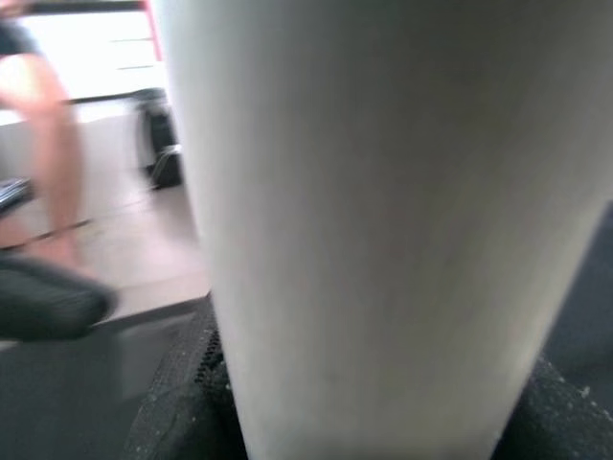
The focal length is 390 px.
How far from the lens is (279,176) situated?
43 mm

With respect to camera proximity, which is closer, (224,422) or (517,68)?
(517,68)

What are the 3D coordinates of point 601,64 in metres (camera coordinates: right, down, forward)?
(0.028, -0.016, 0.036)

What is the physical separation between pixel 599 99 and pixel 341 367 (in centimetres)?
4.3

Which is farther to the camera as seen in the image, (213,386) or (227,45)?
(213,386)

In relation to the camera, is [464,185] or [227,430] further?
[227,430]

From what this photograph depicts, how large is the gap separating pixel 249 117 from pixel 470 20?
0.075 feet

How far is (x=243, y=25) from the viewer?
37 mm

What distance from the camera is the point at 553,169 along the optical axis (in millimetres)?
40

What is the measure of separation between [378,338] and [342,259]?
0.042 ft

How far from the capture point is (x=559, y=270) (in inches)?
1.95

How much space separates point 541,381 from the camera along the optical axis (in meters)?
0.064

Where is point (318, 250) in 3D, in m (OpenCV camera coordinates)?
(0.001, 0.002, 0.045)

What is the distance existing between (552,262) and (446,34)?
31 mm

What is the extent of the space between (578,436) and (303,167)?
5.8 centimetres

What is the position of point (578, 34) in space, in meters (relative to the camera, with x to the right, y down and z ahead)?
(0.024, -0.018, 0.034)

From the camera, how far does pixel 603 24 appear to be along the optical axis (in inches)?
1.30

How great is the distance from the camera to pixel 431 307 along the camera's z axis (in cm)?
4.7

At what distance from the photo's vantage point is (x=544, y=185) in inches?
1.62

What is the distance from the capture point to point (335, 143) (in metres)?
0.040

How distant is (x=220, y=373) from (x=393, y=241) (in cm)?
3.8
